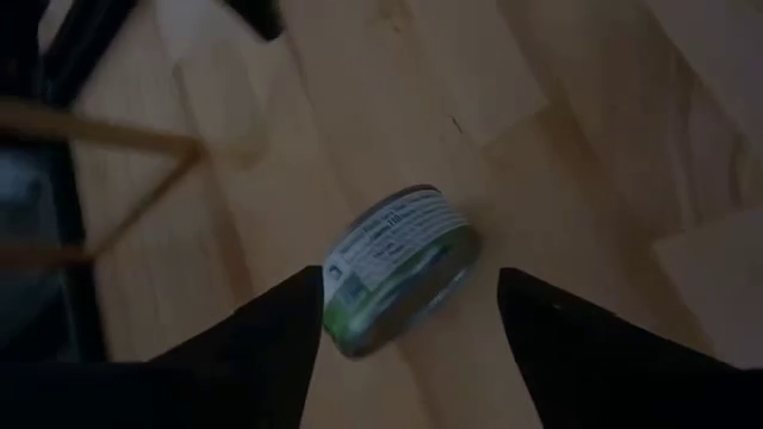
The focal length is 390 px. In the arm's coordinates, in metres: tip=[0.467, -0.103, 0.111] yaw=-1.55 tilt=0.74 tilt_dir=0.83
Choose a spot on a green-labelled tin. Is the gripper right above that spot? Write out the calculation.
Green-labelled tin: at (401, 257)
Where the gripper would land: (517, 279)
Error right in the image ≈ -0.021 m
Error up in the image ≈ 0.008 m
Image right, in the arm's axes = (cos(yaw), sin(yaw)) = (cos(-1.55), sin(-1.55)) = (0.021, -1.000)
Image up, in the arm's axes = (-sin(yaw), cos(yaw)) = (1.000, 0.021)
Move = error right × image right + error up × image up = -0.021 × (0.021, -1.000) + 0.008 × (1.000, 0.021) = (0.008, 0.021) m
Target = tip + move = (0.467, -0.103) + (0.008, 0.021) = (0.475, -0.082) m
Length of the move = √(0.008² + 0.021²) = 0.022 m
Lined up (within 0.02 m)? 0.022 ≥ 0.02, so no
